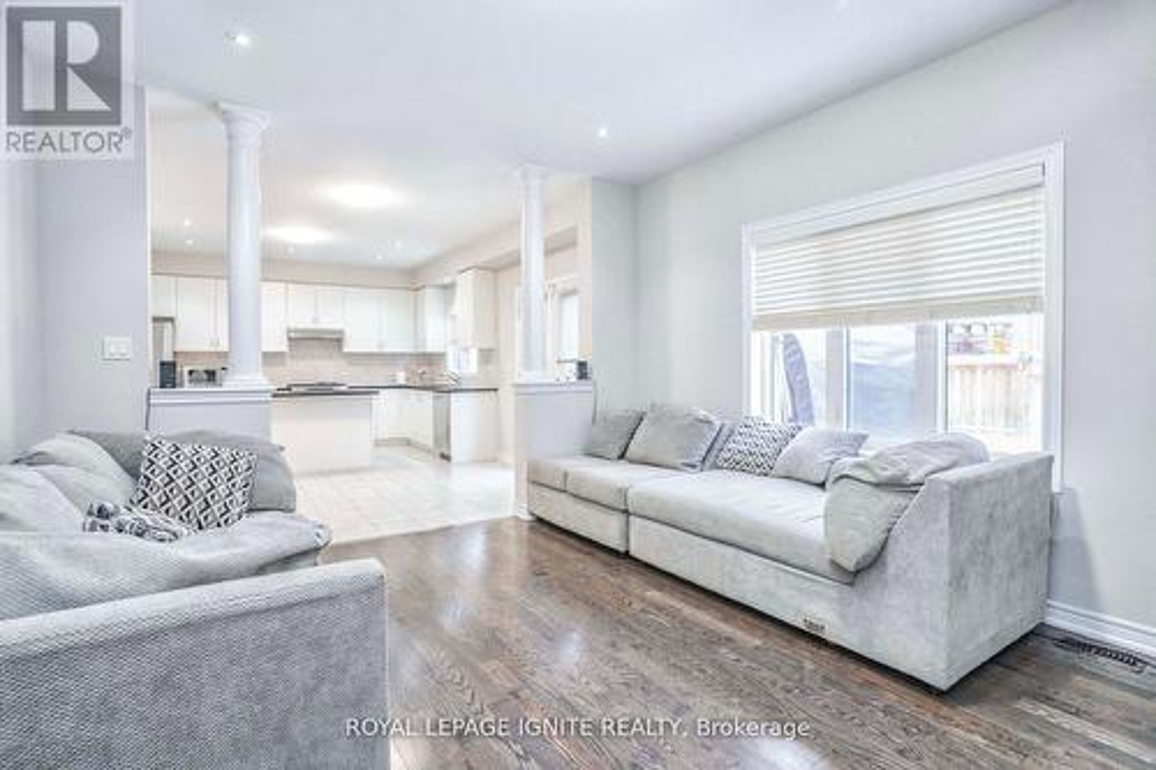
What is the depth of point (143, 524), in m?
1.55
